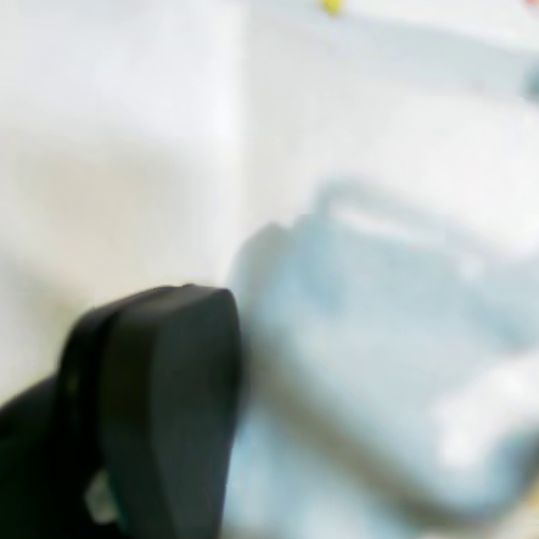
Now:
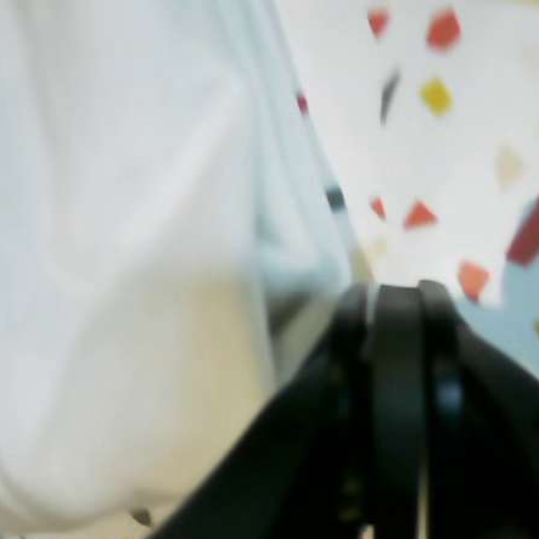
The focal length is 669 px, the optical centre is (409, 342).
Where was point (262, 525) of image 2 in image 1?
on the gripper
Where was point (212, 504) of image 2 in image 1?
on the gripper
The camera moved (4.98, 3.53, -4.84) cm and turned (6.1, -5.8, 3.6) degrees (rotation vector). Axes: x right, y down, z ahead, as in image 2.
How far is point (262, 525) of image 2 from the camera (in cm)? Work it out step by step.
Match in image 1: it moves with the camera, so can't triangulate
Estimated depth ≈ 6.8 cm
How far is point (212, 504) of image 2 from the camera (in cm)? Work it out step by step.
Match in image 1: it moves with the camera, so can't triangulate
Estimated depth ≈ 7.1 cm
